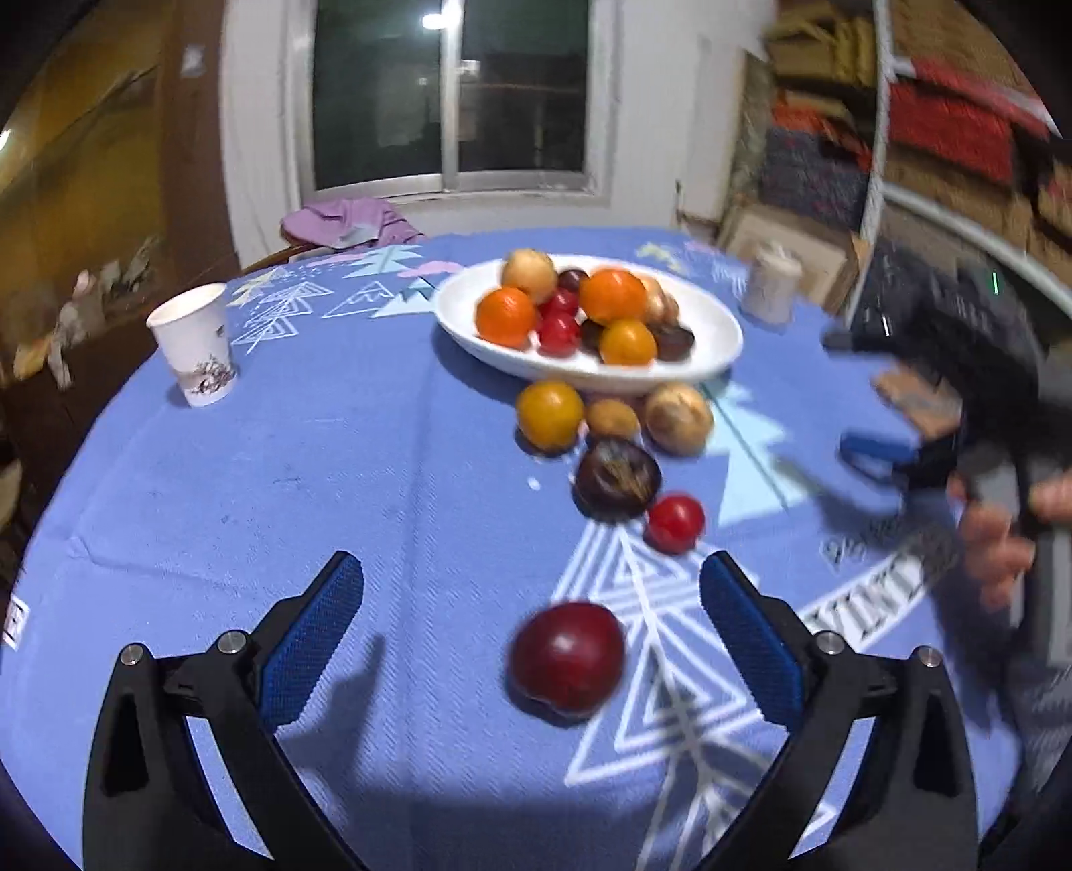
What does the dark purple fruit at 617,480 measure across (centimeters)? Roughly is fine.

4 centimeters

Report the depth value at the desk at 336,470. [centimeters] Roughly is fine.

21 centimeters

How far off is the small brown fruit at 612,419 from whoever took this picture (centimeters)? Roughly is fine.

23 centimeters

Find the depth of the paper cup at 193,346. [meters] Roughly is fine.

0.23 meters

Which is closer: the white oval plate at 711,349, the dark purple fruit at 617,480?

the dark purple fruit

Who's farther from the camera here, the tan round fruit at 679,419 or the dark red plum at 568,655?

the tan round fruit

